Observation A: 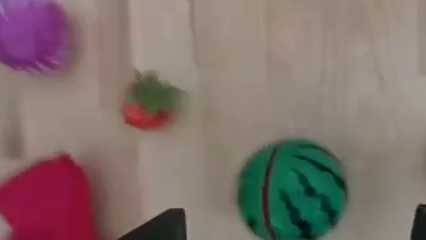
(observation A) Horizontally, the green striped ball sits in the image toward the right.
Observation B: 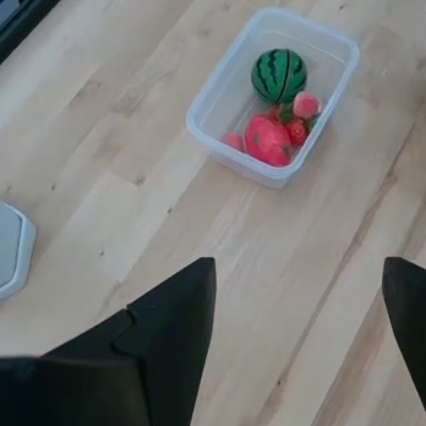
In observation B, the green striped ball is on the right.
